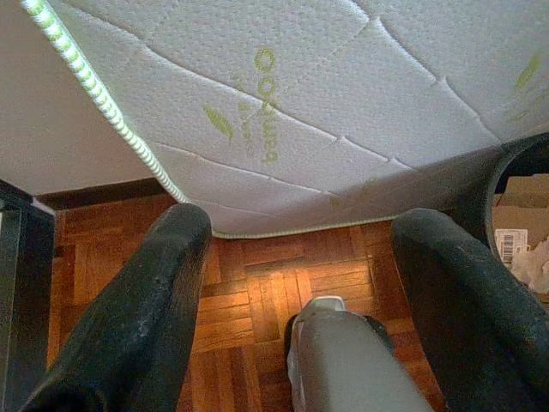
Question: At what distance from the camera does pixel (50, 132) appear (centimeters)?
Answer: 48.6 centimeters

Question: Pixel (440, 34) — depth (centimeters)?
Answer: 23.4 centimeters

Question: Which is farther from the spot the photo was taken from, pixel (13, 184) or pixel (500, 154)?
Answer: pixel (13, 184)

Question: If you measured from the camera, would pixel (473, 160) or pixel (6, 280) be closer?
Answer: pixel (473, 160)

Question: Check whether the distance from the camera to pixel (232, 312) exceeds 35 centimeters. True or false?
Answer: true

